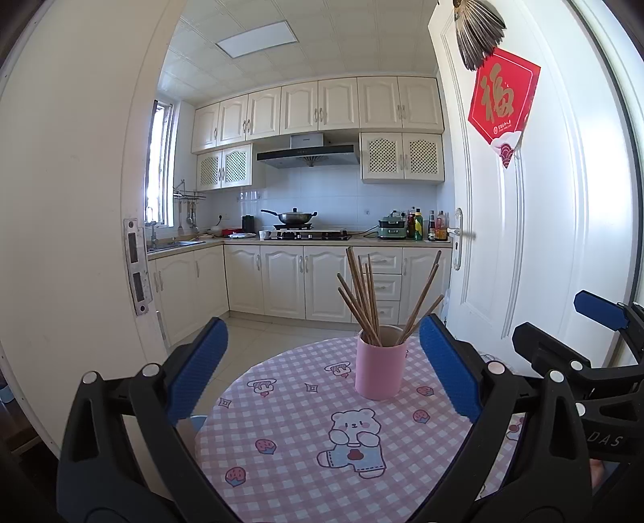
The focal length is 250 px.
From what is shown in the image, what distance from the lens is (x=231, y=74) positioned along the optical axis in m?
1.777

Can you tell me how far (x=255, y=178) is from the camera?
8.043 ft

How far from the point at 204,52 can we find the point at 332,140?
149.9 centimetres

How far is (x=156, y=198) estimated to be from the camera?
2083 mm

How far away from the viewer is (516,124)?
17.72 inches

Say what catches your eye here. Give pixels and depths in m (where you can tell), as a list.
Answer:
- pink cup (380,370): 0.342 m
- round table (290,463)
- wok (296,219): 2.300 m
- white door (523,225): 0.499 m

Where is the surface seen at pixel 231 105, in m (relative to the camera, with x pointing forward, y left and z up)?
(2.220, 0.995, 1.527)

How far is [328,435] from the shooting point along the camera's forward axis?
0.276 meters

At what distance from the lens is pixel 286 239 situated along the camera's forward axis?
7.217 ft

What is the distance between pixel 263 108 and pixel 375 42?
4.171 ft

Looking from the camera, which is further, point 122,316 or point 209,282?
point 209,282

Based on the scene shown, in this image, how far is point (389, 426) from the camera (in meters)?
0.285

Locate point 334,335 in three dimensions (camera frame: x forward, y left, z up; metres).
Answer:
(1.987, -0.089, -0.727)

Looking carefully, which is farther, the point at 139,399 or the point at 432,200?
the point at 432,200

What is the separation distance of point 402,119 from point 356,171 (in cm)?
72.8

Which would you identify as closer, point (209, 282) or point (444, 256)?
point (444, 256)

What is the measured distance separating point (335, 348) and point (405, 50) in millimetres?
2139

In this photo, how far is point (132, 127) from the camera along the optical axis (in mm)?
247
